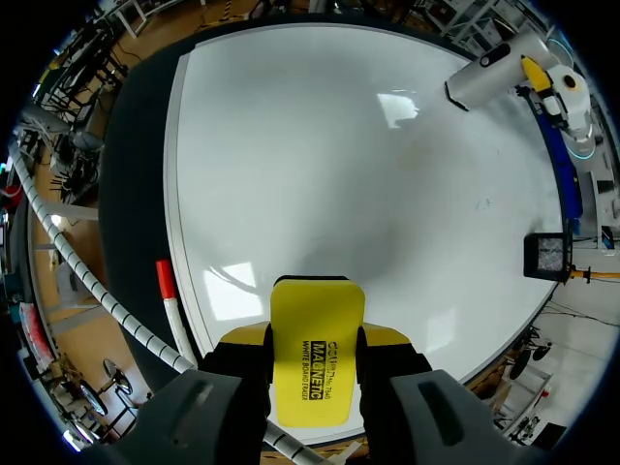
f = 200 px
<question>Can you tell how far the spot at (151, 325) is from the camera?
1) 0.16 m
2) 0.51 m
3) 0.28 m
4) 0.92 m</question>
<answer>1</answer>
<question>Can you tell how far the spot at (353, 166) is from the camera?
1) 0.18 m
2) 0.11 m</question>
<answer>1</answer>
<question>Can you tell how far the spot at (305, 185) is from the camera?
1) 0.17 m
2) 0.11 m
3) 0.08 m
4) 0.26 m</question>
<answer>1</answer>
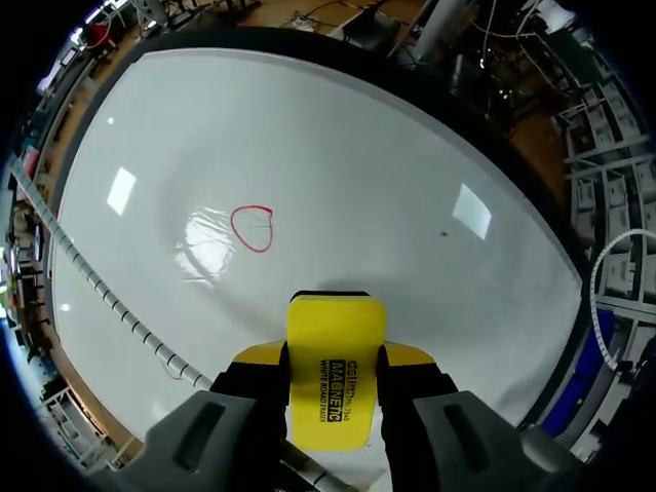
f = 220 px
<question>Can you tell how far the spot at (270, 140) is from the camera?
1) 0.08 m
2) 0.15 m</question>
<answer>2</answer>
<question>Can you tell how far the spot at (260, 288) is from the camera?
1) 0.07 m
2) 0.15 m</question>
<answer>2</answer>
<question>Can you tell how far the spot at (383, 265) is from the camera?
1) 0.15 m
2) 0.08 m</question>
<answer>1</answer>
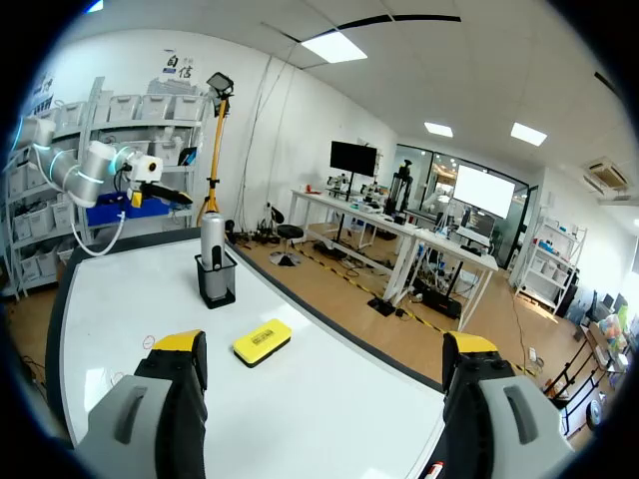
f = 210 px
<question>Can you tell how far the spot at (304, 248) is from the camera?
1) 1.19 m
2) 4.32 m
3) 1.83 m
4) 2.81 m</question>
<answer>4</answer>
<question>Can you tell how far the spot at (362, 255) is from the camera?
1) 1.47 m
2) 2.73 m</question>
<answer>2</answer>
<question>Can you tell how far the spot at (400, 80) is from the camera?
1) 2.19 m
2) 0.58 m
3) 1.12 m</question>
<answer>1</answer>
